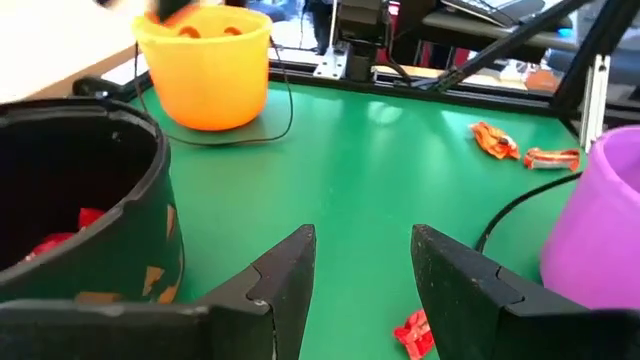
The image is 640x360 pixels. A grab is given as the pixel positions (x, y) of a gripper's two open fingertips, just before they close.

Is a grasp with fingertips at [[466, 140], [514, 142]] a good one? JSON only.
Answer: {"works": true}

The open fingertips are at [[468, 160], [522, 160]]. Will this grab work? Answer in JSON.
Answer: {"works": false, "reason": "misses"}

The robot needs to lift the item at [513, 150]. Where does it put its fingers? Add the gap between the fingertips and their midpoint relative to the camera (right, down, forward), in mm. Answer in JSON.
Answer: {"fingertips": [[464, 141], [520, 143]], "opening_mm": 86, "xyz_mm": [251, -60, 475]}

